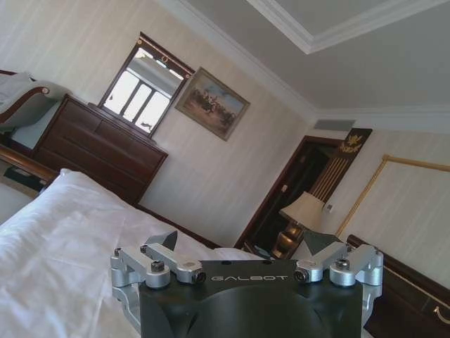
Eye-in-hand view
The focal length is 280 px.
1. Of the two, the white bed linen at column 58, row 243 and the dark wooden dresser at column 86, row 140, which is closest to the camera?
The white bed linen.
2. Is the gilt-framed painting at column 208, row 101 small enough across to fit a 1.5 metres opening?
Yes.
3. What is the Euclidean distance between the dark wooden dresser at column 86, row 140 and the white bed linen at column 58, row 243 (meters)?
2.16 metres or so.
